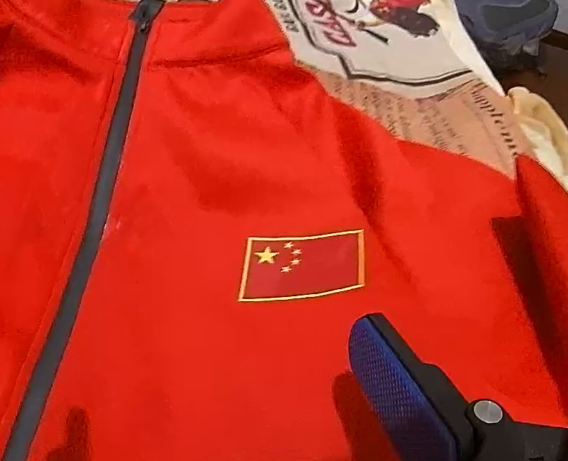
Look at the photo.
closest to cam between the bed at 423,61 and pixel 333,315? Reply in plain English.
In the depth comparison of the bed at 423,61 and pixel 333,315, the closer one is pixel 333,315.
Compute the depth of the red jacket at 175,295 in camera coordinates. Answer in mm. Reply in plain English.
The red jacket at 175,295 has a depth from the camera of 195mm.
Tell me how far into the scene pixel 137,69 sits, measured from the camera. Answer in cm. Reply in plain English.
From the viewpoint of this photo, pixel 137,69 is 25.7cm away.
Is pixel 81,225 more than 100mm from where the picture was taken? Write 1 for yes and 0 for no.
1
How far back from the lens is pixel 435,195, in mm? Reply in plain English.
Pixel 435,195 has a depth from the camera of 235mm.
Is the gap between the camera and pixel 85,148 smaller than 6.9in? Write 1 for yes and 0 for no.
0
